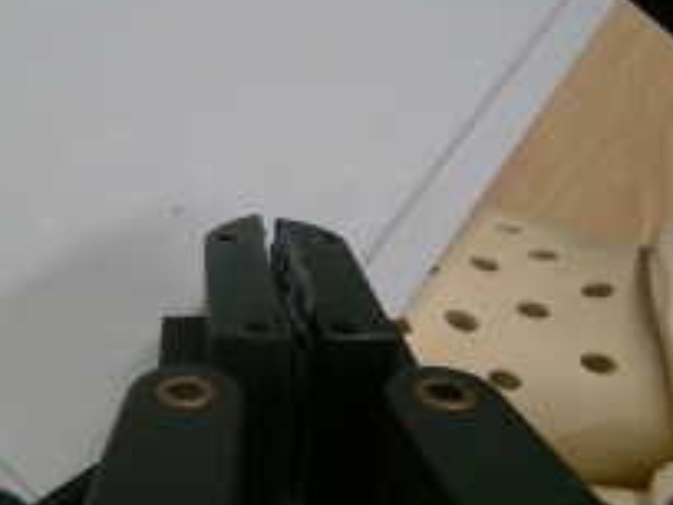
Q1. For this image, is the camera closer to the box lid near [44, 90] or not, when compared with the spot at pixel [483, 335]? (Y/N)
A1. Y

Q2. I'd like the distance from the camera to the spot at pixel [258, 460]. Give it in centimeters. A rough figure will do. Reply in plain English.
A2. In this image, the depth of the spot at pixel [258, 460] is roughly 8 centimeters.

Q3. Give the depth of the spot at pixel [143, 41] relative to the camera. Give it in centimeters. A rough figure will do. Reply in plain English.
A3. The z-distance from the camera to the spot at pixel [143, 41] is 13 centimeters.

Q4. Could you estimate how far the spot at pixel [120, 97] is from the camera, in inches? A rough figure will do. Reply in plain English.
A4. Looking through the camera, the spot at pixel [120, 97] is about 5 inches away.

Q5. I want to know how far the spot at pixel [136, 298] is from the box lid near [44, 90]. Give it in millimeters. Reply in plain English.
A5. The spot at pixel [136, 298] and the box lid near [44, 90] sit about 40 millimeters from each other.

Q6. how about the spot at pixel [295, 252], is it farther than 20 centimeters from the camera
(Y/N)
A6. N

